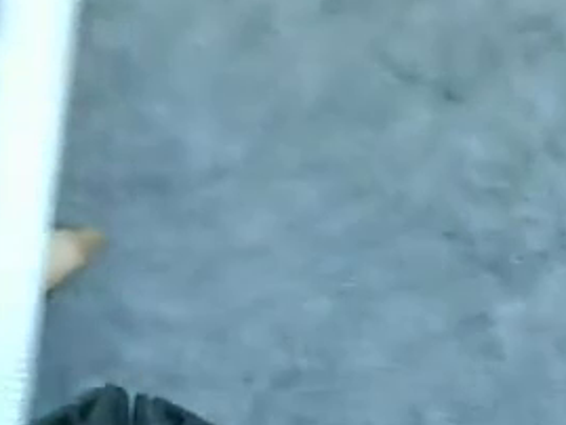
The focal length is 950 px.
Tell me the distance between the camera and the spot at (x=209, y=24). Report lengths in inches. 8.0 inches
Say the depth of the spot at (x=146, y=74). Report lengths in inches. 7.9 inches
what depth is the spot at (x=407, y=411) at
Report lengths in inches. 7.0 inches
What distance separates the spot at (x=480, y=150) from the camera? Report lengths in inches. 7.6 inches
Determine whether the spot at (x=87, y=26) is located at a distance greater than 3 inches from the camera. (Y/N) Y
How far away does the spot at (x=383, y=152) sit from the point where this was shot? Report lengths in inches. 7.6 inches
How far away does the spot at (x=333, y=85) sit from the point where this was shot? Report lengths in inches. 7.9 inches
